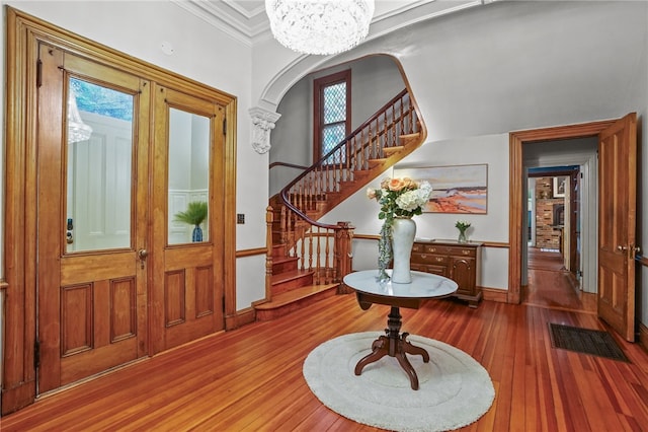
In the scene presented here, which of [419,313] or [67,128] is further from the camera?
[419,313]

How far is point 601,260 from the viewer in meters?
3.91

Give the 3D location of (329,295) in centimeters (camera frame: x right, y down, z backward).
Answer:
(8, 117, -472)

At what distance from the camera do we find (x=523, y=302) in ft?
15.2

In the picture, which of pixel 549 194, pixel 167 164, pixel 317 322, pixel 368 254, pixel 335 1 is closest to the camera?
pixel 335 1

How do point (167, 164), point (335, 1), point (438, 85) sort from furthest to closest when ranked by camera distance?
point (438, 85) → point (167, 164) → point (335, 1)

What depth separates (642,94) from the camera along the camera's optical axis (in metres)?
3.28

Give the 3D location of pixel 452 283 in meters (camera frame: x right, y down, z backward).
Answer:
(0.96, 0.50, -2.39)

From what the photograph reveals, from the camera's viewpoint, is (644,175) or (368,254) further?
(368,254)

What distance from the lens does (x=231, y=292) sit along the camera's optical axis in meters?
3.42

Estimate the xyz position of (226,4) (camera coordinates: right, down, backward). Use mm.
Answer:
(-920, -1987, -3014)

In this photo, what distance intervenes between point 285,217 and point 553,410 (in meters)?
4.08

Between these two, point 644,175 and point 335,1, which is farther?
point 644,175

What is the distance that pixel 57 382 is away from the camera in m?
2.23

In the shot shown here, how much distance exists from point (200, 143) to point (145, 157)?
0.60 meters

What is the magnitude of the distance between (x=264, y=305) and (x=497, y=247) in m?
3.41

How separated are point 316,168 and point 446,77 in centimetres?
332

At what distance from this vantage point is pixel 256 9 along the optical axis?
315cm

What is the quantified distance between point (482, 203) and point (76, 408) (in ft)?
16.4

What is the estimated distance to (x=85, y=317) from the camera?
7.78 feet

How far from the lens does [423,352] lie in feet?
8.48

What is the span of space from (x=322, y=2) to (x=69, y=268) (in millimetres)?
2507

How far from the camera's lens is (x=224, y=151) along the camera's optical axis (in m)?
3.32
